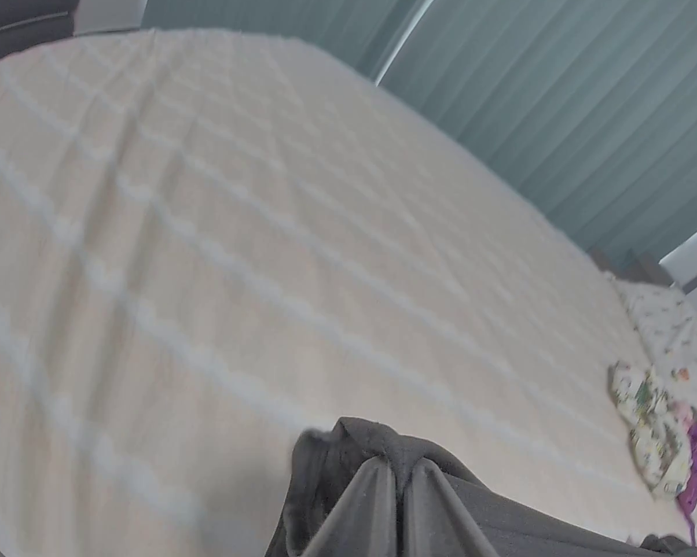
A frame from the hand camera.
Work out how far the point at <260, 310> is from the camera's viewpoint. (in inches) Tell me briefly.
Answer: 8.6 inches, roughly.
How far is the point at <316, 249> from where the picture was taken? (in inches) Tell me briefly.
Answer: Roughly 11.3 inches.
I want the one farther from the camera, the point at <415, 34> or the point at <237, 362>. Tell me briefly.
Answer: The point at <415, 34>.
